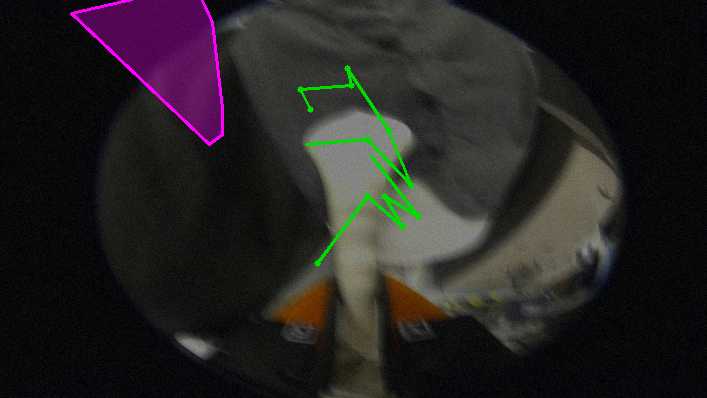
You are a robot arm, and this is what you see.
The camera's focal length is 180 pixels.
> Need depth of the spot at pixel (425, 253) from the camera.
About 0.355 m
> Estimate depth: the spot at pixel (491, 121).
About 0.167 m
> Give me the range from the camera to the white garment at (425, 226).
About 0.308 m
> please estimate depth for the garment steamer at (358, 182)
About 0.131 m
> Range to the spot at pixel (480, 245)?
About 0.411 m
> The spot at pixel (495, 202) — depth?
About 0.242 m
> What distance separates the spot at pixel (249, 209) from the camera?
About 0.760 m
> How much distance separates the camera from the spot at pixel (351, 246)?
About 0.126 m
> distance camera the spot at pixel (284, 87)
About 0.173 m
